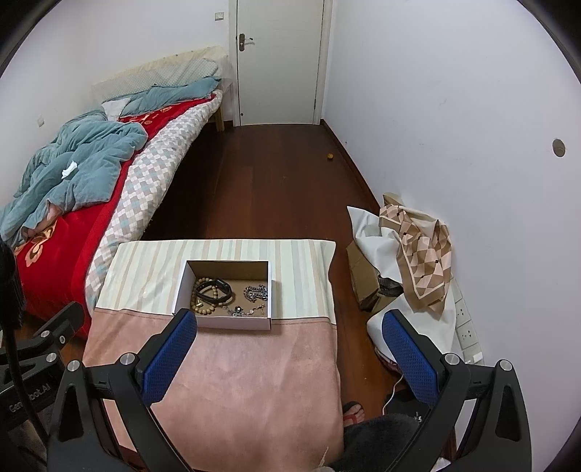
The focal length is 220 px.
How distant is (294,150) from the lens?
178.7 cm

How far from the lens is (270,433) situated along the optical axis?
0.957ft

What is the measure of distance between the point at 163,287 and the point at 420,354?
524mm

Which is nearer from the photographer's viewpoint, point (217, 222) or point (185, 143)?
point (185, 143)

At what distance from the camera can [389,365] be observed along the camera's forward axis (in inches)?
26.35

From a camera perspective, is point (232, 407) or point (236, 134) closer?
point (232, 407)

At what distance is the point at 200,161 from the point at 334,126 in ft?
4.08

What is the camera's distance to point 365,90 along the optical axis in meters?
1.12

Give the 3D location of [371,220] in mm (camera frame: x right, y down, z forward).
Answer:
(373, -119, 954)

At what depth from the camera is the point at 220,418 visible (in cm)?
30.2

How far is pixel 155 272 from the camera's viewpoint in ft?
1.59

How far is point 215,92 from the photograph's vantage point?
1491mm

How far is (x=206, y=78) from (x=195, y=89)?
22.0 cm

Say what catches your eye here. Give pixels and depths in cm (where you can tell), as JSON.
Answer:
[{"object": "black band", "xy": [214, 289]}, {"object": "dark pendant", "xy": [241, 310], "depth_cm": 44.1}, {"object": "patterned cloth", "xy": [417, 251], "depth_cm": 73.6}, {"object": "small cardboard box", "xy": [181, 287], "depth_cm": 39.8}, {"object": "wooden bead bracelet", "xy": [204, 309]}, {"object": "silver chain", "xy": [256, 292]}]

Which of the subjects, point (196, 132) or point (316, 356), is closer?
point (316, 356)

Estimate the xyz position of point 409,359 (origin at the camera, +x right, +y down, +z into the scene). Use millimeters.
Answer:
(53, 49, 79)

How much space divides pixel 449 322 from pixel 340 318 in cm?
45.3

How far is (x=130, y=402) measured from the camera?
0.04 meters
